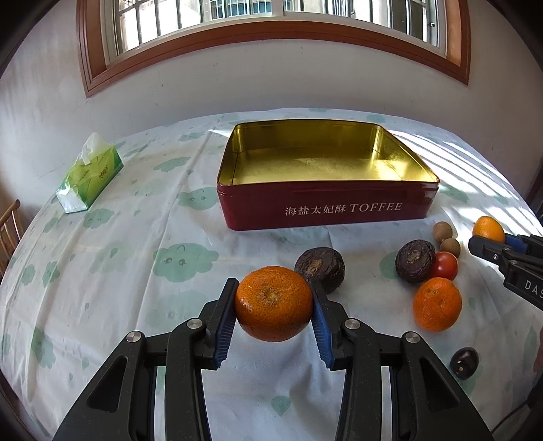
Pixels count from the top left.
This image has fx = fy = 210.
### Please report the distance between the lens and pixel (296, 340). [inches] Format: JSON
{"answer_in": 5}

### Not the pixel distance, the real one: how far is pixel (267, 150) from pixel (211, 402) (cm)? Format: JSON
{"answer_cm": 32}

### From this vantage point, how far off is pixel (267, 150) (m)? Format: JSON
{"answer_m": 0.31}

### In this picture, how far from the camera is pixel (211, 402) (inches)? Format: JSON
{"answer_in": 4}

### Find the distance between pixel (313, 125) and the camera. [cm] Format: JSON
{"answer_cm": 29}

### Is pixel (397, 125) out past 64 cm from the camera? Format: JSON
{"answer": false}

